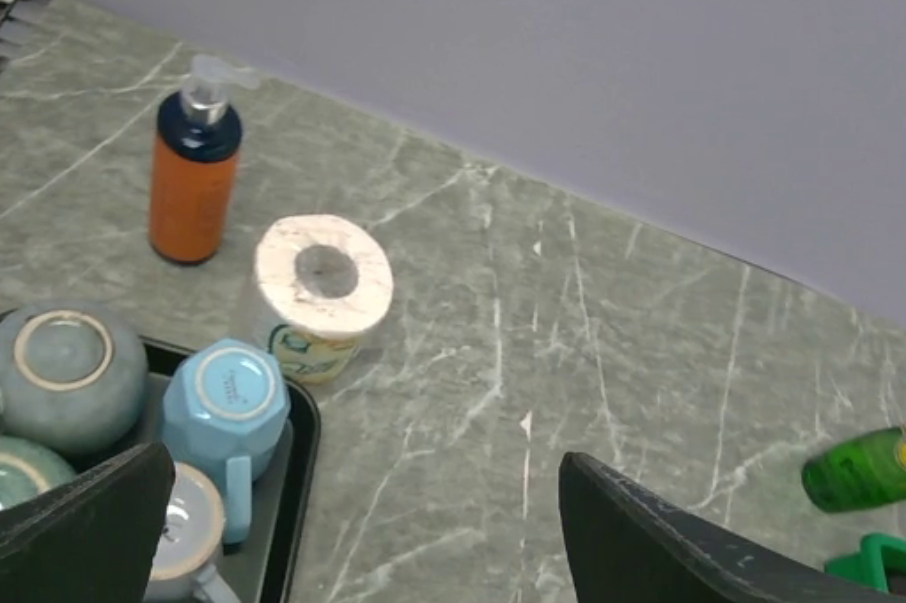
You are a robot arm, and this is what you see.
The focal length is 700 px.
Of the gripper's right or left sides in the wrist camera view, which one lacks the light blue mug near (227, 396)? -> Right
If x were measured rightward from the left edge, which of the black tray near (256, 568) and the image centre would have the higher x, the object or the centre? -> The centre
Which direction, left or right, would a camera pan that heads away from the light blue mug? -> Right
